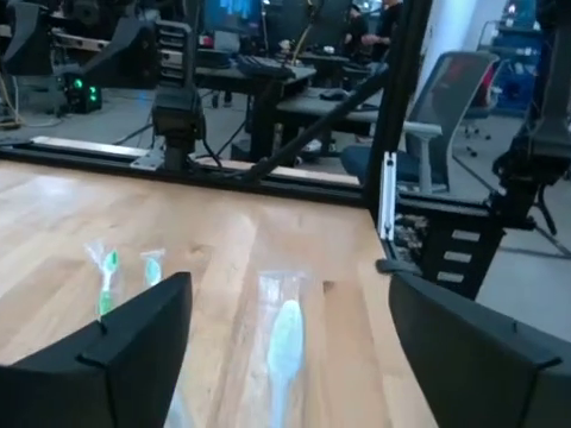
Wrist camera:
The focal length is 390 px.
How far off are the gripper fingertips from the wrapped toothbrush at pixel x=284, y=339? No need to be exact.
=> 280 mm.
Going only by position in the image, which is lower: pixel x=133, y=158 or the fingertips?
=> The fingertips.
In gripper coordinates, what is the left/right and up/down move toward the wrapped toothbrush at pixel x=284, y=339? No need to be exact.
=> 19 mm to the right / 182 mm down.
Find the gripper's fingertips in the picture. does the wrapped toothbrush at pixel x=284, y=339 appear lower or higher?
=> Lower.
